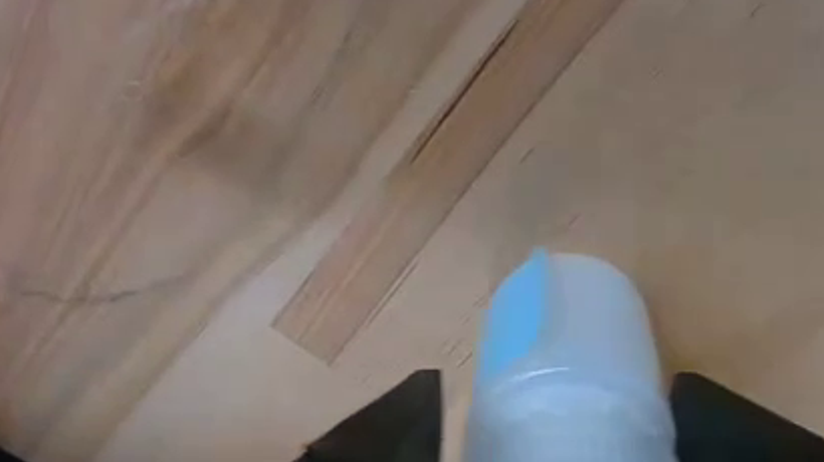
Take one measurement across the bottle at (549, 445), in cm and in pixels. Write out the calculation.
True size ≈ 3.2 cm
Opposite edges: (465, 461), (673, 424)
Apparent size = sqrt((673 - 465)^2 + (461 - 424)^2) = 211 px
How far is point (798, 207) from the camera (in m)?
0.12
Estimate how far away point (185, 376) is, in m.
0.15
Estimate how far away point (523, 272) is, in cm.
13.1
